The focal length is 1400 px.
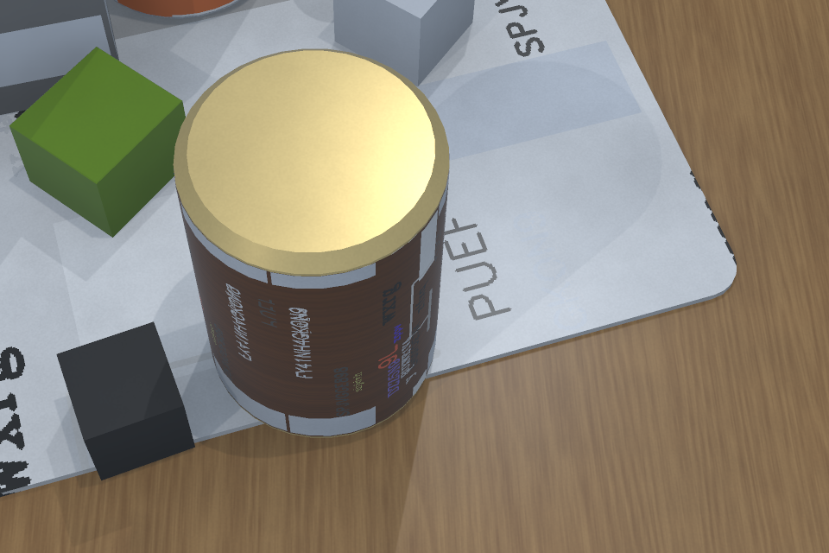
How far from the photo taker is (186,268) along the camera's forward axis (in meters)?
0.481

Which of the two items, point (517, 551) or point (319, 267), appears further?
point (517, 551)

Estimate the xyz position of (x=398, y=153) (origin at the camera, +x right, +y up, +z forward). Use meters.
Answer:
(-0.004, 0.033, 0.373)

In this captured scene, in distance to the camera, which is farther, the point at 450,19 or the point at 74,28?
the point at 450,19

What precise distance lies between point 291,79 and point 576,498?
16.2cm

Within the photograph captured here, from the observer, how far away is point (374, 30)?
0.512 m

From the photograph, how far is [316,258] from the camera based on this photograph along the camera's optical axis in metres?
0.357

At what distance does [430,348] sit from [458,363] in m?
0.023

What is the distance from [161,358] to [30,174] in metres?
0.104

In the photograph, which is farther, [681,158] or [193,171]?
[681,158]

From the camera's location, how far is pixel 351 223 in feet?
1.185

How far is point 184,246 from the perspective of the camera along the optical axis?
48.5 centimetres

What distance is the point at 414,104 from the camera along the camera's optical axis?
38.1cm

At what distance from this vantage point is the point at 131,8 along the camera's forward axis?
532mm

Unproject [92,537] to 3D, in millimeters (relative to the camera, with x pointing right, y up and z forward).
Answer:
(-100, -81, 434)

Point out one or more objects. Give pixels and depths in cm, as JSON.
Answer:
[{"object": "can", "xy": [316, 236], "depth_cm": 35.9}]

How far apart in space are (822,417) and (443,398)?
0.409 feet

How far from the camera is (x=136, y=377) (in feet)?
1.395
